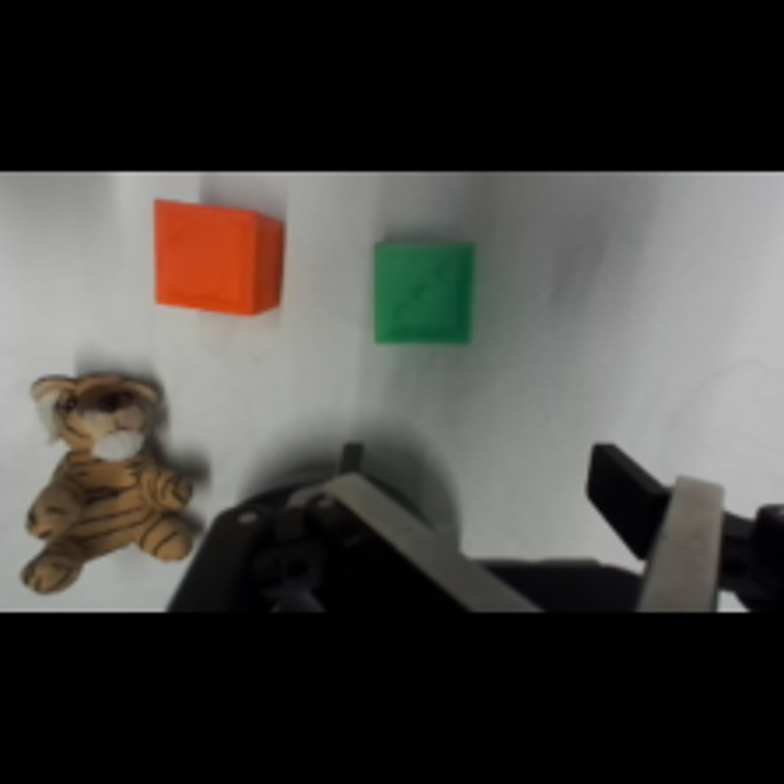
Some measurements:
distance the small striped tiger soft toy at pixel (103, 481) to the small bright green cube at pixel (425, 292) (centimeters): 23.4
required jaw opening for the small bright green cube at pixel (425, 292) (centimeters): 4.9
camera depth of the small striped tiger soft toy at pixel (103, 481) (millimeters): 269
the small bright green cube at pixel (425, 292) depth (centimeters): 22.1
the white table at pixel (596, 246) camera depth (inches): 10.3
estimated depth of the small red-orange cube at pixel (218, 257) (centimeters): 22.1
